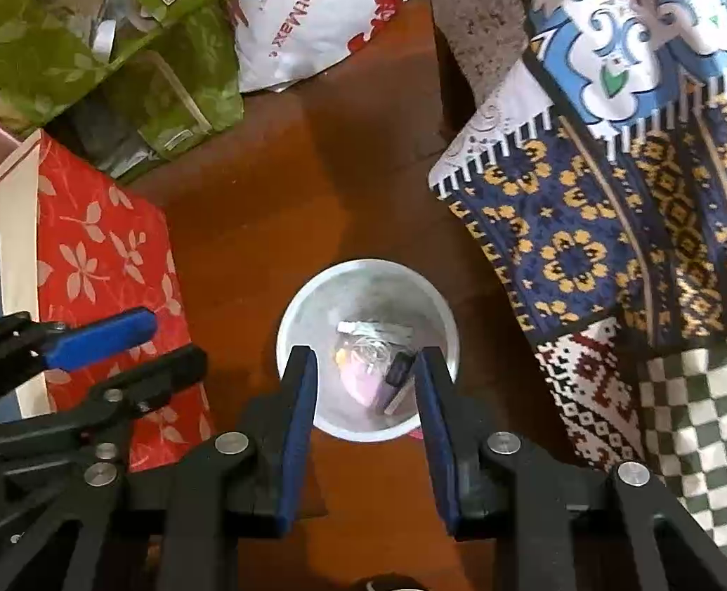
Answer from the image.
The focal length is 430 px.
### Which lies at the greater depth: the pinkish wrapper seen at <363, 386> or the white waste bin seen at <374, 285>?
The more distant is the pinkish wrapper.

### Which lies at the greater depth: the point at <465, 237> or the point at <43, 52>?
The more distant is the point at <465, 237>.

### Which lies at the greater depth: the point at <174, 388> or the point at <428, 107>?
The more distant is the point at <428, 107>.

